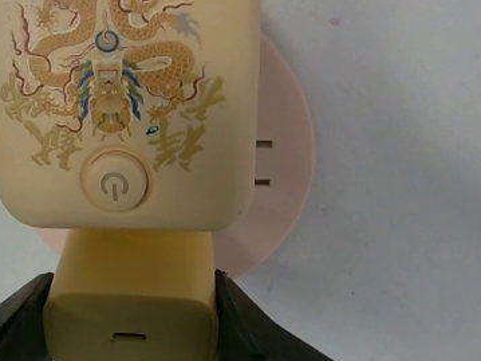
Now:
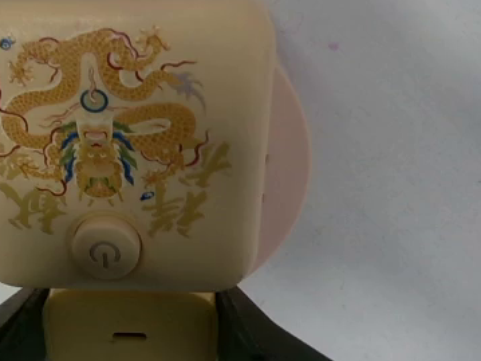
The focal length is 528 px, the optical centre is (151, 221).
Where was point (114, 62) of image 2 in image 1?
[124, 5]
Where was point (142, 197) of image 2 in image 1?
[148, 132]
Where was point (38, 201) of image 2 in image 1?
[57, 138]
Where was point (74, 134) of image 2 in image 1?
[89, 73]
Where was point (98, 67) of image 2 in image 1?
[110, 11]
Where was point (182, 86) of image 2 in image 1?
[181, 26]
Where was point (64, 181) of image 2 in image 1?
[81, 118]
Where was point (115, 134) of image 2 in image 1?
[125, 72]
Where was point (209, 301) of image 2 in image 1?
on the gripper
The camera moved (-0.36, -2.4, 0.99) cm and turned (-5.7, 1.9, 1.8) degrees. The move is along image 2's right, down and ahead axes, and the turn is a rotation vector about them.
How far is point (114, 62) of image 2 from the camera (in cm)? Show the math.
Match in image 1: (124, 5)
Lens distortion: small
With the camera's turn undone = (124, 5) rotated by (5.7, -1.9, -1.8) degrees = (97, -58)
Parallax in y = -58 - 62 = -120 px
Pixels from centre = -58 - 221 = -279 px
Depth = (focal length × move down - pixels from centre × move ahead) / parallax = (528 × (-2.4) - (-279) × 0.99) / (-120) = (-1267.2 - (-276.21)) / (-120) = -990.99 / (-120) = 8.3 cm
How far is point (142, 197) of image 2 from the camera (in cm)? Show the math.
Match in image 1: (148, 132)
Lens distortion: small
With the camera's turn undone = (148, 132) rotated by (5.7, -1.9, -1.8) degrees = (127, 77)
Parallax in y = 77 - 197 = -120 px
Pixels from centre = 77 - 221 = -144 px
Depth = (focal length × move down - pixels from centre × move ahead) / parallax = (528 × (-2.4) - (-144) × 0.99) / (-120) = (-1267.2 - (-142.56)) / (-120) = -1124.64 / (-120) = 9.4 cm
